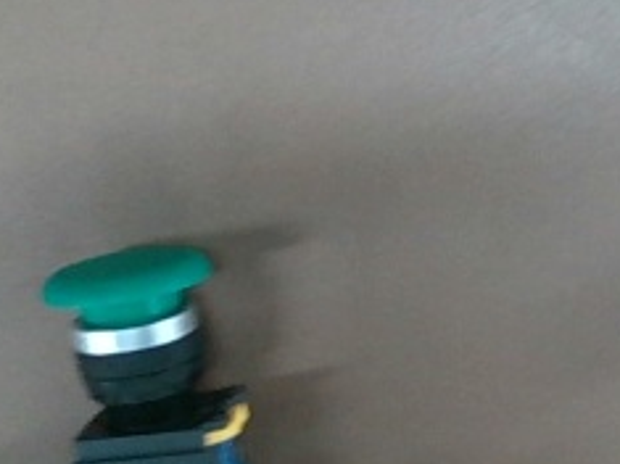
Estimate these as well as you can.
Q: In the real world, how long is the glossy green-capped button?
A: 4 centimetres
